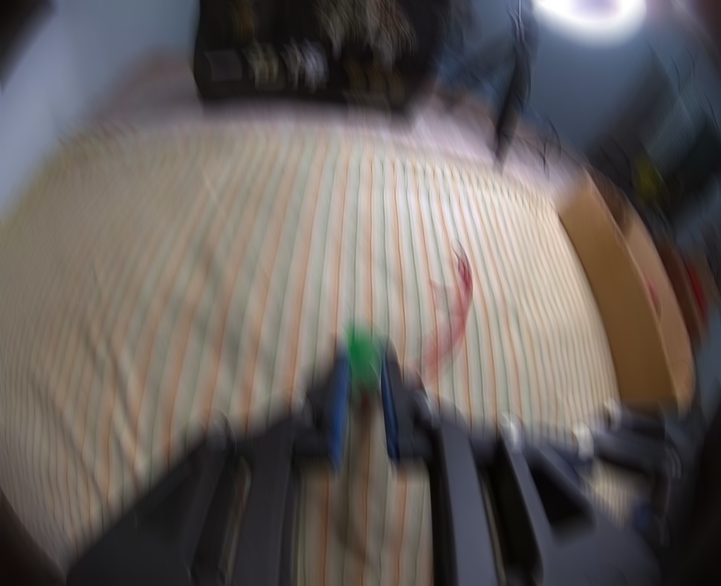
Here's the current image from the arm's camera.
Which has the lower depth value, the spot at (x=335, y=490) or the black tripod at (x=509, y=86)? spot at (x=335, y=490)
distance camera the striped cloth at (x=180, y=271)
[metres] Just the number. 0.125
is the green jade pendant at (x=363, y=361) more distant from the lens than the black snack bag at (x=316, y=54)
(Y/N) N
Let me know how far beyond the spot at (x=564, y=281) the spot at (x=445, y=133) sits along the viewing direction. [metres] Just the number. 0.078
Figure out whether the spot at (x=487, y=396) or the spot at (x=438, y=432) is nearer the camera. spot at (x=438, y=432)
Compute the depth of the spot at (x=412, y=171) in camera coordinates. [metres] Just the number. 0.213
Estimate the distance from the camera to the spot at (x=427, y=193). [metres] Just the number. 0.203
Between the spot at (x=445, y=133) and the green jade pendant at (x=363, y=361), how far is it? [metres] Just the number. 0.285
